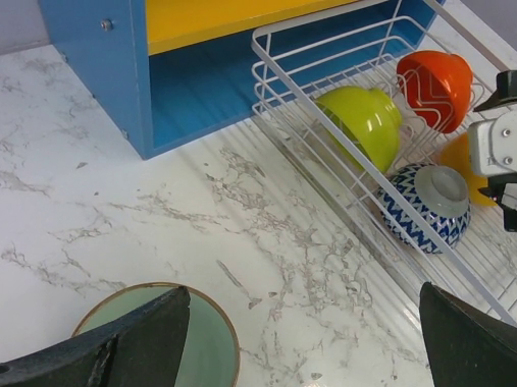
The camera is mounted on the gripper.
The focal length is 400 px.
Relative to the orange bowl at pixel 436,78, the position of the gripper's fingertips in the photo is lower.
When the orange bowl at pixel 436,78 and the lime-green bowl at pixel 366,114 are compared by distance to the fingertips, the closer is the lime-green bowl.
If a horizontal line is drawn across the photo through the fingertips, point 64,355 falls below it.
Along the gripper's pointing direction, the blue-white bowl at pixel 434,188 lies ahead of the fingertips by 23.8 cm.
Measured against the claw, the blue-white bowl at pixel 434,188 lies right.
